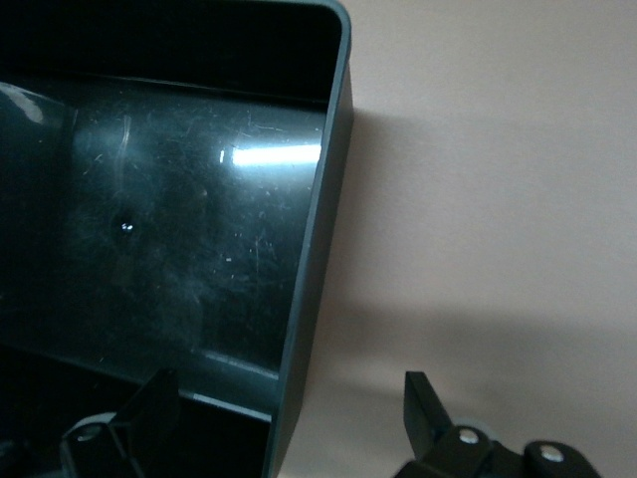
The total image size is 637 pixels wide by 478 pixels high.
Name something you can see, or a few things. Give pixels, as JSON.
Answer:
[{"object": "low wall", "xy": [314, 250]}]

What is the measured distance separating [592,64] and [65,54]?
13.72 inches

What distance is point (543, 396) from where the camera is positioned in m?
0.238

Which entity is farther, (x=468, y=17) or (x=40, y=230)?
(x=40, y=230)

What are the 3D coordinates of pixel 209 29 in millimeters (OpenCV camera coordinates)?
(-53, -101, 183)

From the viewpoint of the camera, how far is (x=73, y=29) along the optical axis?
21.8 centimetres

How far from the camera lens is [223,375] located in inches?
11.01

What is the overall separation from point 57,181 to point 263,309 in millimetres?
199

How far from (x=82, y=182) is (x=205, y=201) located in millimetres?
109

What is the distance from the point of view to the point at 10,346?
0.317 metres

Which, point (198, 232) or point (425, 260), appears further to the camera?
point (198, 232)

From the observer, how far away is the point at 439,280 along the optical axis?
253 millimetres

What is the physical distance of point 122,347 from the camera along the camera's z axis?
0.298 metres

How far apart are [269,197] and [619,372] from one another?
247 millimetres

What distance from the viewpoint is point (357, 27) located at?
26.7 centimetres

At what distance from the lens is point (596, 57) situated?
9.25 inches

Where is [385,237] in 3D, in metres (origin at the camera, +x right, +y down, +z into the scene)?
(0.044, -0.002, 0.261)
